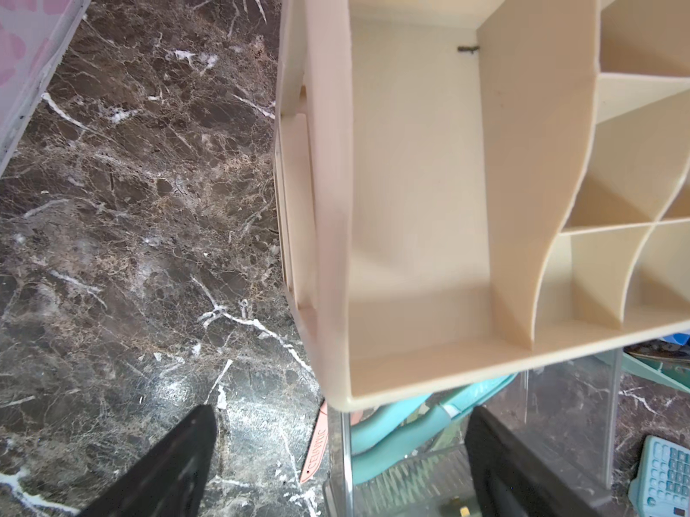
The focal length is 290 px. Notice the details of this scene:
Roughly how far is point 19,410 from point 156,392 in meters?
0.126

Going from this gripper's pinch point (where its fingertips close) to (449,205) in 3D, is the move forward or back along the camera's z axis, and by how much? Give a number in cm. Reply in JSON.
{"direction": "forward", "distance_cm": 4.3}

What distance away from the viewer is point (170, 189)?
0.313 m

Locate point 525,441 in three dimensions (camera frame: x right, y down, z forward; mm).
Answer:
(153, 146, 249)

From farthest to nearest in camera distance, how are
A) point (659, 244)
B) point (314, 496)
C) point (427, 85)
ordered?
point (314, 496) → point (659, 244) → point (427, 85)

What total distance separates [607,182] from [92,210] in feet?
1.374

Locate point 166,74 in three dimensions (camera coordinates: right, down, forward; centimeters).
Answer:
(-19.3, -18.6, 30.8)

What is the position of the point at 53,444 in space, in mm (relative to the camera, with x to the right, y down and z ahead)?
(-303, 182, 295)

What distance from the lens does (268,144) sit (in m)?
0.337

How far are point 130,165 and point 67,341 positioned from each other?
0.604 ft

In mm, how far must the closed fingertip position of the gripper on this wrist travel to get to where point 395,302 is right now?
55

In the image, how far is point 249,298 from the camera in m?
0.339

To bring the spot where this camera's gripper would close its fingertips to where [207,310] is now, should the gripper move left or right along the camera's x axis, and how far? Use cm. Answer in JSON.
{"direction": "left", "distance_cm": 15.5}

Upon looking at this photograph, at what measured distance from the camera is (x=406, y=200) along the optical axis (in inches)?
5.23

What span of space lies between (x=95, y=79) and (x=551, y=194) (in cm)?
40.9

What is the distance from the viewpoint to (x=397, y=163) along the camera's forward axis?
131 millimetres

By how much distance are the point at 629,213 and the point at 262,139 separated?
32.2cm

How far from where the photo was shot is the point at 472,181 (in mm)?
140

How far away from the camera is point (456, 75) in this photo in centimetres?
13.6

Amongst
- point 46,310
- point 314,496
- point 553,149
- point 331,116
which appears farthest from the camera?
point 314,496

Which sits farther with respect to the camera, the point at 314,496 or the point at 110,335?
the point at 314,496

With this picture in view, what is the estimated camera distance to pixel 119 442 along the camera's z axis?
1.018 feet

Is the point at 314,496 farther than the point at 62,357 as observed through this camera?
Yes

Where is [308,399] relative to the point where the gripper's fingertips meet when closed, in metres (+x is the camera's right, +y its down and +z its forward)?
(-0.044, 0.115, 0.265)

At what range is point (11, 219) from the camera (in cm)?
27.9

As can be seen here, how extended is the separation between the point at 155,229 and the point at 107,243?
0.156 feet

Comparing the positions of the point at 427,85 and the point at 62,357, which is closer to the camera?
the point at 427,85
